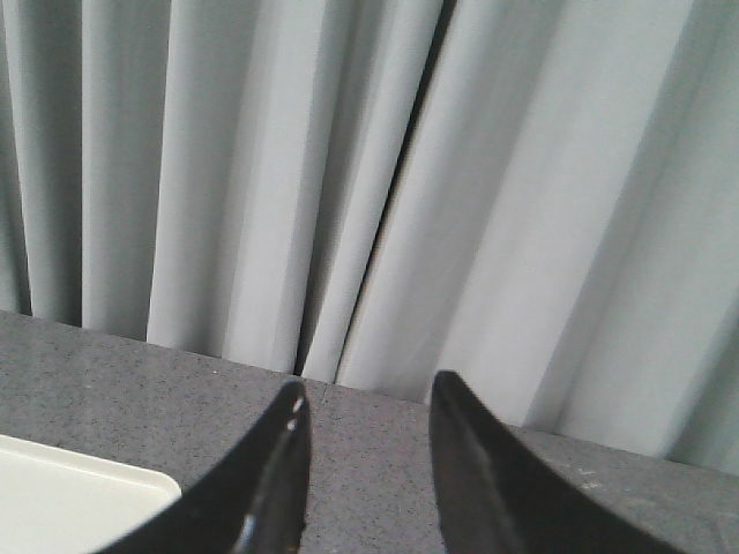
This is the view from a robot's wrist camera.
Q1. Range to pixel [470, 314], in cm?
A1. 68 centimetres or so.

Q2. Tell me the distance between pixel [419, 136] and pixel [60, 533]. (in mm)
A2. Straight line: 468 millimetres.

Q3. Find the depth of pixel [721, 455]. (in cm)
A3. Its depth is about 69 centimetres.

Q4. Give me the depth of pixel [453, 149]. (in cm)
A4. Looks like 58 centimetres.

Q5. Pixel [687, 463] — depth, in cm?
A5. It's about 70 centimetres away.

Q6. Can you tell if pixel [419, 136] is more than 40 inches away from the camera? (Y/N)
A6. N

